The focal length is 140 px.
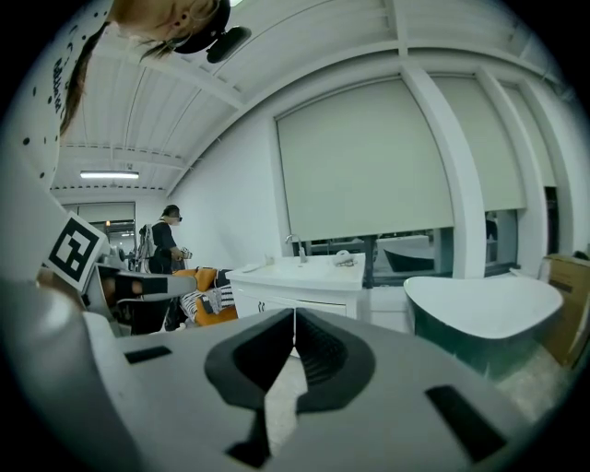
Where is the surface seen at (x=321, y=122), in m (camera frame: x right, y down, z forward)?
(0.252, -1.201, 1.209)

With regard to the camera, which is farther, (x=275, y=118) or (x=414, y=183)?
(x=275, y=118)

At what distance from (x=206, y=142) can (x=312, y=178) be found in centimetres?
183.1

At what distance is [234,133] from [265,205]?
4.141 feet

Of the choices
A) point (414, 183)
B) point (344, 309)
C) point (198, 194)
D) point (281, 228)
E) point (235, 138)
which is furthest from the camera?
point (198, 194)

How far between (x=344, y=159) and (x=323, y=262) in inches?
37.63

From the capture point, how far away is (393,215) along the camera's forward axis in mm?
1025

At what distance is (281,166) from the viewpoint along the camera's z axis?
148.4 centimetres

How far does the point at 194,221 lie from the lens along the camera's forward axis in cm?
226.7

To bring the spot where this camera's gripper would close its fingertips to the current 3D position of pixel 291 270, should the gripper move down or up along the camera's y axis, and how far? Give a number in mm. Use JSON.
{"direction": "down", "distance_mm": 234}

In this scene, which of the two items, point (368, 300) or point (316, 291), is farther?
point (368, 300)

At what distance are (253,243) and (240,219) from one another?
36.2cm

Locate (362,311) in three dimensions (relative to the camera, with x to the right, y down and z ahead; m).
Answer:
(0.561, 0.647, 1.038)

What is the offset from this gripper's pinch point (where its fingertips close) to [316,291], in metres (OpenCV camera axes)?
(0.111, 0.249, 0.606)

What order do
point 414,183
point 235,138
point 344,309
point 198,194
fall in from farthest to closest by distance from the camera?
point 198,194, point 235,138, point 414,183, point 344,309

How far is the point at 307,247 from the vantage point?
186.5 centimetres

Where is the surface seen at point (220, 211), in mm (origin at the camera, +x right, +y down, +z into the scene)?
(-1092, -347, 1812)

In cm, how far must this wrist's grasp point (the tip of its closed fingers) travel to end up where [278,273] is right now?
107.0

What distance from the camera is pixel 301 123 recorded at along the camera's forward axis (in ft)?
4.297

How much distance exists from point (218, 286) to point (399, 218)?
2384 mm

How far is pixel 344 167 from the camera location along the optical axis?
117.1 centimetres

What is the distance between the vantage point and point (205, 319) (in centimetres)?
108.0

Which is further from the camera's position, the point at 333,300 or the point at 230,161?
the point at 230,161

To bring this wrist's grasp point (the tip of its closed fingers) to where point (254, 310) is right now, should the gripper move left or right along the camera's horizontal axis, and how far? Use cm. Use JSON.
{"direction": "left", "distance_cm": 31.9}

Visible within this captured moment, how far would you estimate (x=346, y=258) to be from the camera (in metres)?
0.931

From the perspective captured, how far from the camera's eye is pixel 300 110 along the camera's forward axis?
1.299 meters

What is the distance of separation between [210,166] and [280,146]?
129.7 cm
